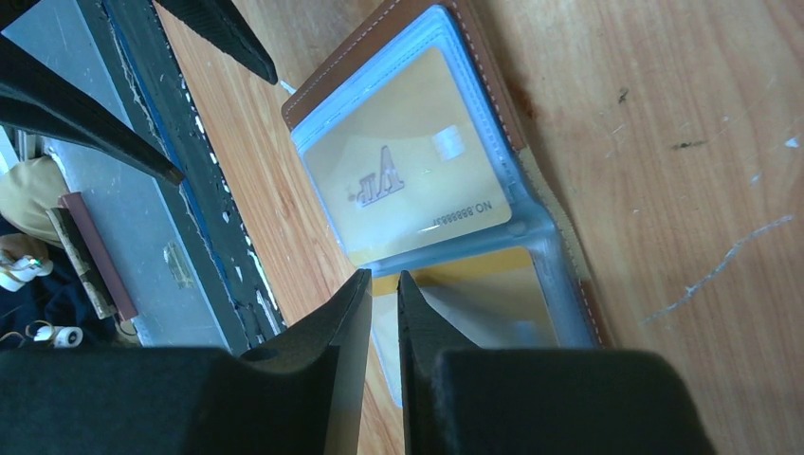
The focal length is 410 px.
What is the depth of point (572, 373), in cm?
3.2
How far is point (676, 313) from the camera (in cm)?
10.7
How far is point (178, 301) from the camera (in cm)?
42.7
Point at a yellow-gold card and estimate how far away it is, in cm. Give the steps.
Position in the image: (400, 170)
Edges: (369, 97), (433, 243)
Apparent size = sqrt((433 - 369)**2 + (243 - 97)**2) = 159 px
Actual size ~ 5.4 cm
Distance from the camera = focal length * actual size / apparent size = 410 * 5.4 / 159 = 13.9 cm
